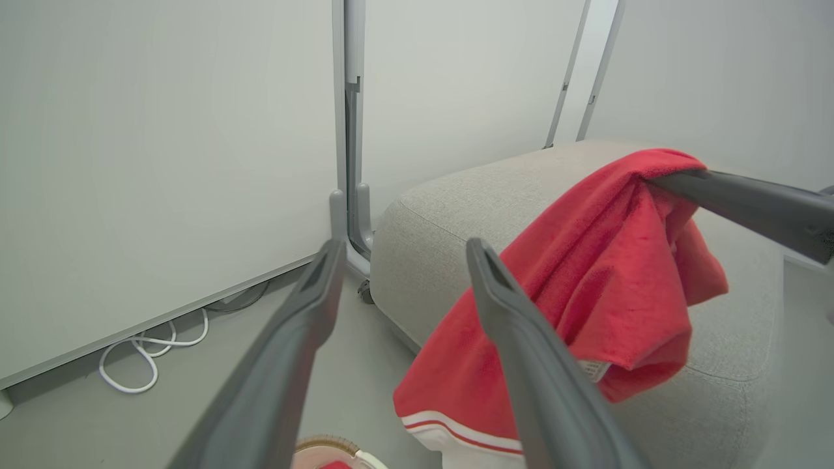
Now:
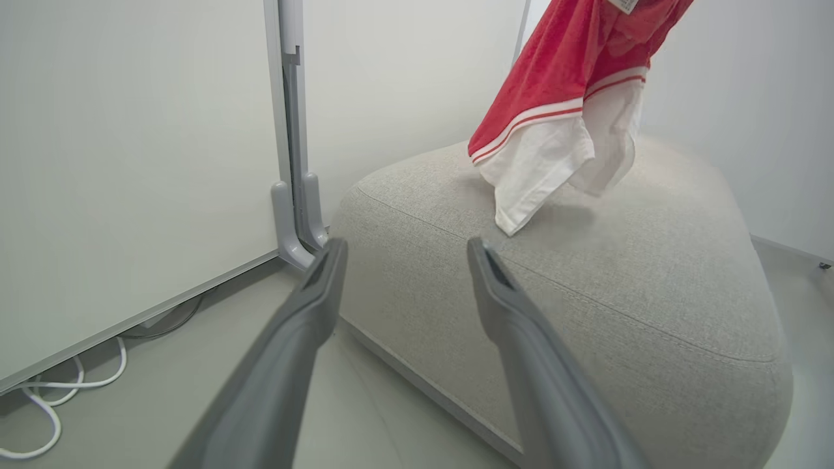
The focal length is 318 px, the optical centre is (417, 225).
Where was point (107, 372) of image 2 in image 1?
[193, 335]
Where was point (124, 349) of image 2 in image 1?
[206, 319]
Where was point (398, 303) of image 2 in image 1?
[425, 301]
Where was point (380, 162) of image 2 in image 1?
[426, 174]
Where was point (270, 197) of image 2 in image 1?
[328, 202]
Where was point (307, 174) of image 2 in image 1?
[360, 185]
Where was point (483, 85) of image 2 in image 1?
[532, 101]
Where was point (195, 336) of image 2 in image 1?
[261, 314]
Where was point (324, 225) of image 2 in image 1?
[372, 229]
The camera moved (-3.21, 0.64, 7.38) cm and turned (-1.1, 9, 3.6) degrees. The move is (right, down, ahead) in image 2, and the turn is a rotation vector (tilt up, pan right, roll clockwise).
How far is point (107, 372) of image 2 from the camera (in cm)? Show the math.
Same point in image 1: (193, 335)
Lens distortion: too large to triangulate
Depth by eye ≈ 51.0 cm
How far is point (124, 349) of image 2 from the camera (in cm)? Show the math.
Same point in image 1: (206, 319)
Lens distortion: too large to triangulate
Depth by eye ≈ 54.5 cm
